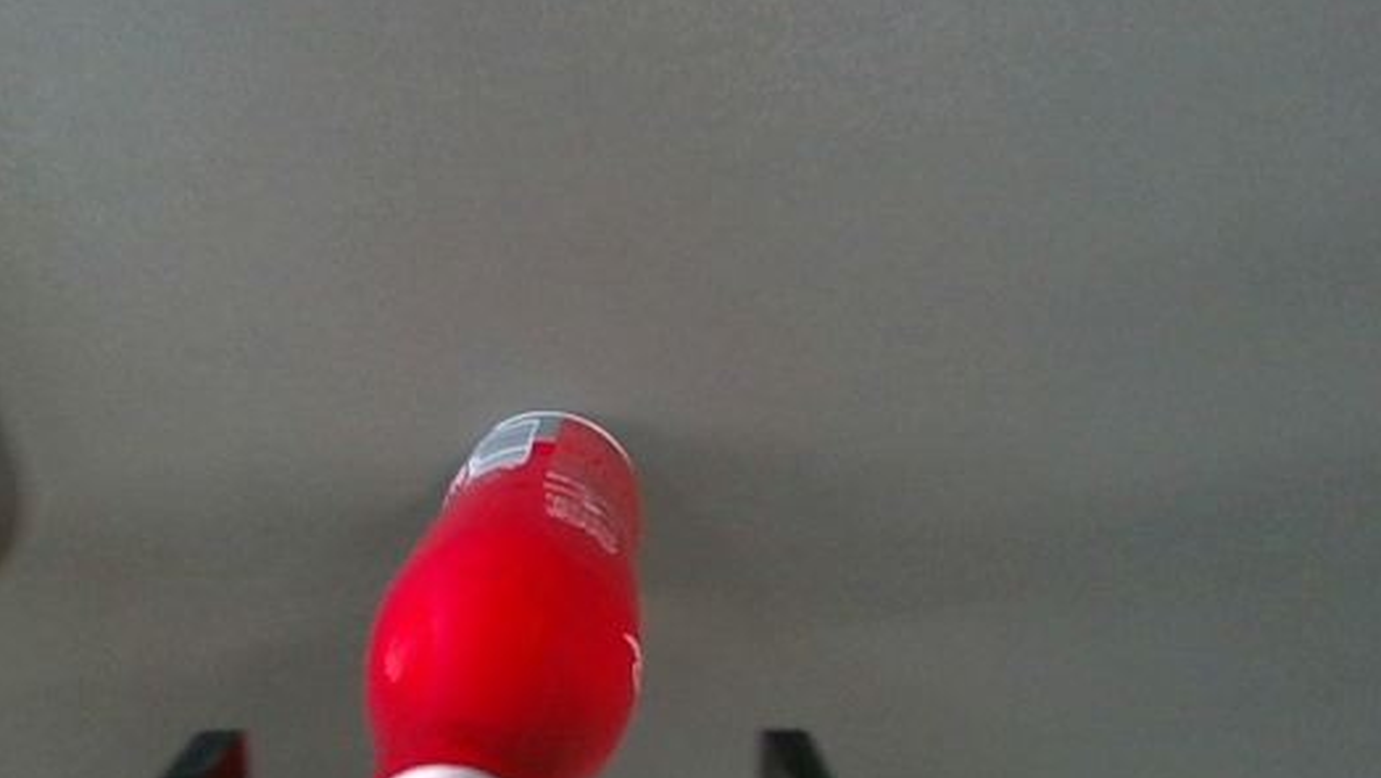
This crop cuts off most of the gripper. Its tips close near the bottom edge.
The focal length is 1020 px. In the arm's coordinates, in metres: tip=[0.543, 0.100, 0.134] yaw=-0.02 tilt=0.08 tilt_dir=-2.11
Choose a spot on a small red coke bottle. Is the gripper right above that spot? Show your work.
Small red coke bottle: at (504, 655)
Going straight down, the gripper lands at: (491, 762)
Error right in the image ≈ 0.003 m
Error up in the image ≈ 0.018 m
Image right, in the arm's axes = (cos(yaw), sin(yaw)) = (cos(-0.02), sin(-0.02)) = (1.000, -0.020)
Image up, in the arm's axes = (-sin(yaw), cos(yaw)) = (0.020, 1.000)
Move = error right · image right + error up · image up = 0.003 · (1.000, -0.020) + 0.018 · (0.020, 1.000) = (0.003, 0.018) m
Goal = tip + move = (0.543, 0.100) + (0.003, 0.018) = (0.546, 0.118) m
Length of the move = √(0.003² + 0.018²) = 0.018 m
Lined up (within 0.02 m)? 0.018 < 0.02, so yes
